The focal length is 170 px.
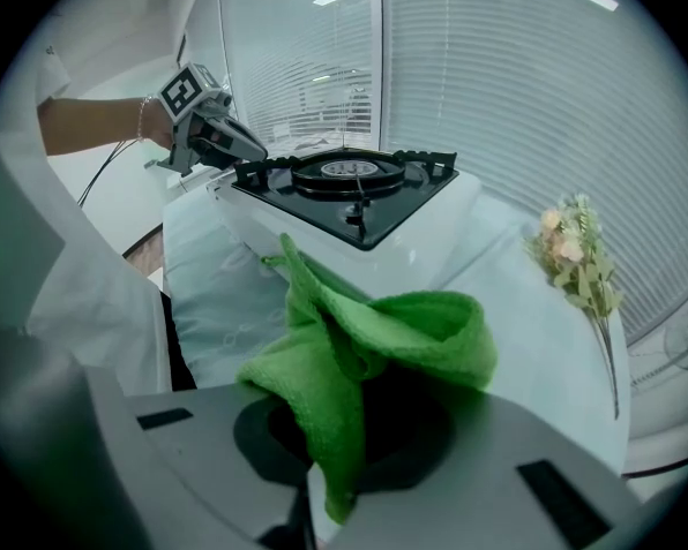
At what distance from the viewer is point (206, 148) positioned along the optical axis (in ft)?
0.666

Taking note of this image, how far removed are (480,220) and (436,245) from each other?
0.234m

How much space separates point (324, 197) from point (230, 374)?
17.2 cm

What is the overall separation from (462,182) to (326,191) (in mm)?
163

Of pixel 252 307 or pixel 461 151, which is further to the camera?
pixel 461 151

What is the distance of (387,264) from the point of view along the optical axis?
4.07 inches

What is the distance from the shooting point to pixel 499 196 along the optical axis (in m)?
0.329

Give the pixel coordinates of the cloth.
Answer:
(373, 343)

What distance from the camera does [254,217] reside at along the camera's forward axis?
13.4 centimetres

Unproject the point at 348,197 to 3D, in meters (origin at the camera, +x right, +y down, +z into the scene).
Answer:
(0.003, -0.066, 0.141)

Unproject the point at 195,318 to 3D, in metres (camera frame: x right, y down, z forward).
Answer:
(-0.163, 0.048, 0.156)

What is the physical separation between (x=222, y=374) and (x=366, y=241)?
0.530 ft

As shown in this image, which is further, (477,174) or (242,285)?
(477,174)

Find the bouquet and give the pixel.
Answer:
[575,264]

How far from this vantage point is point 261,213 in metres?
0.134

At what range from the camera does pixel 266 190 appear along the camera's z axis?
0.153 m

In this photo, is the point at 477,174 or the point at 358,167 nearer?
the point at 358,167

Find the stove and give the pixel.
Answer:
[346,200]

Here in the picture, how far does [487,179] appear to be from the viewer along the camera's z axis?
1.080 ft

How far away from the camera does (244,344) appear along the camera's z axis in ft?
0.460
